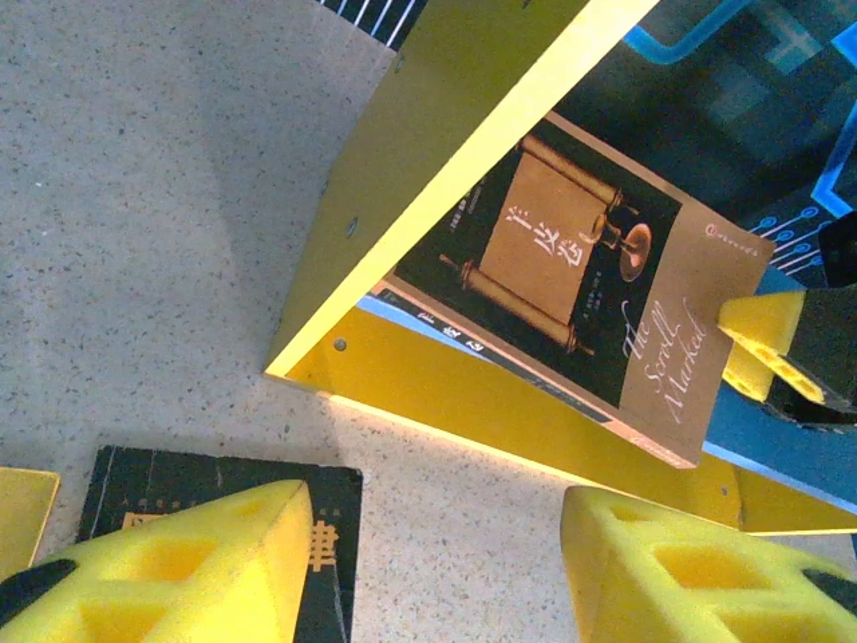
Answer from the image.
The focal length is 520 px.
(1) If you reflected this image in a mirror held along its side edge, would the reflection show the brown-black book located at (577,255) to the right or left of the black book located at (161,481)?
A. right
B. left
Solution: B. left
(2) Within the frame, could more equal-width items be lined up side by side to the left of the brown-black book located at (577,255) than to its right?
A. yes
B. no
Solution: A. yes
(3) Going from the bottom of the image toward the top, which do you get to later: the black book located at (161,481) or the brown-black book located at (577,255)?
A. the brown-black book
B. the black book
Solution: A. the brown-black book
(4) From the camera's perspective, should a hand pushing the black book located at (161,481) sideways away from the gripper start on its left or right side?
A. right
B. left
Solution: A. right
